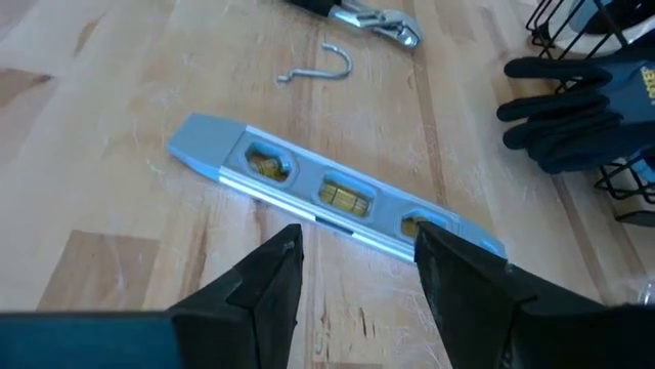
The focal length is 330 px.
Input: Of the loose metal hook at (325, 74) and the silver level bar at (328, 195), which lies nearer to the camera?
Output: Of the loose metal hook at (325, 74) and the silver level bar at (328, 195), nearest the camera position is the silver level bar.
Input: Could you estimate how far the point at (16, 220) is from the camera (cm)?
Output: The depth of the point at (16, 220) is 16.9 cm.
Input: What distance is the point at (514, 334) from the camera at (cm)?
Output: From where the picture was taken, the point at (514, 334) is about 5.9 cm away.
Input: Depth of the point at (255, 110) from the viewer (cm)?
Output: In this image, the depth of the point at (255, 110) is roughly 24.4 cm.
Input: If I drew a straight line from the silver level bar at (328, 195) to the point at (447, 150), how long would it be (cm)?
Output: A straight line from the silver level bar at (328, 195) to the point at (447, 150) would be 12.2 cm long.
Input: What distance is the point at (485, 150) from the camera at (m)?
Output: The point at (485, 150) lies at roughly 0.283 m from the camera.
